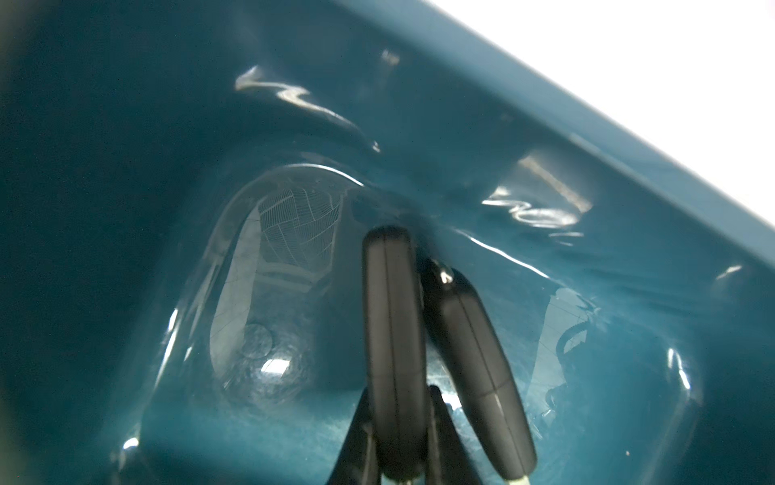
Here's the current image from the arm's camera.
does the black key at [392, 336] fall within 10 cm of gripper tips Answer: Yes.
